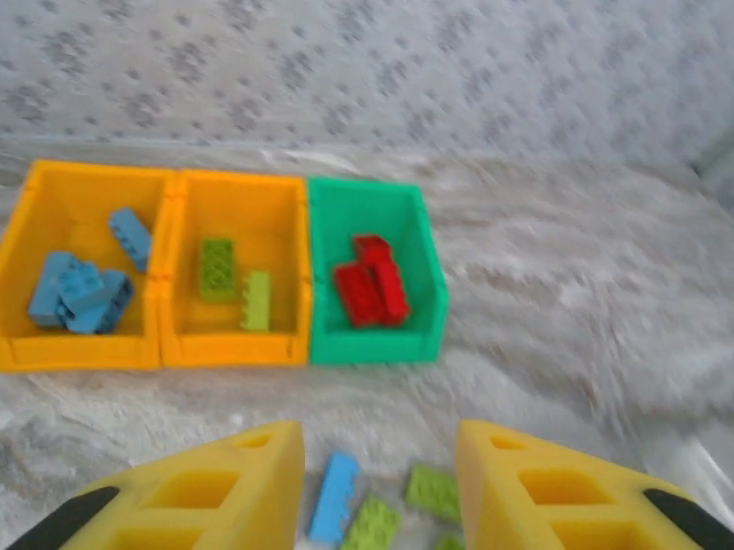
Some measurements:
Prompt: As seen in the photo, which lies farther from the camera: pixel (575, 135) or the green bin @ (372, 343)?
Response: Pixel (575, 135) is further away.

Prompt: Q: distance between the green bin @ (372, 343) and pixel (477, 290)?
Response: Around 17.3cm.

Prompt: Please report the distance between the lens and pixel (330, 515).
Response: It's roughly 33.4cm from the lens.

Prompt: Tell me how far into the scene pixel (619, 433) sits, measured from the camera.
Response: Looks like 45.6cm.

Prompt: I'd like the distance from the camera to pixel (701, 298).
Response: Close to 58.9cm.

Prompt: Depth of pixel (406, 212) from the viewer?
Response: Close to 48.5cm.

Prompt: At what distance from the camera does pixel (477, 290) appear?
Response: Maybe 52.0cm.

